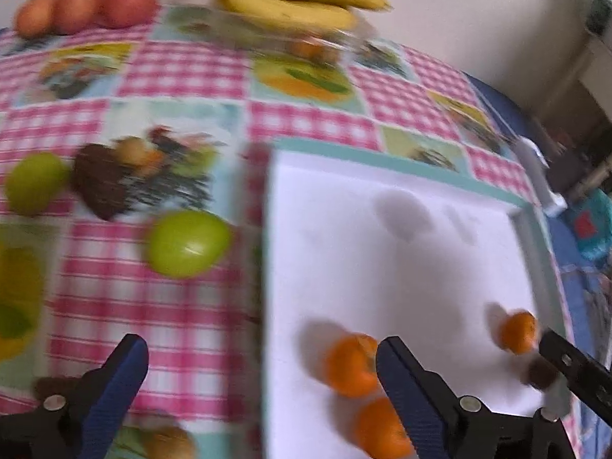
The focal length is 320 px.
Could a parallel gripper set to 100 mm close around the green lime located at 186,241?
yes
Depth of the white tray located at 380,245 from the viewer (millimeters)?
~221 mm
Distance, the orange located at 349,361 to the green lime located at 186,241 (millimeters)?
~107 mm
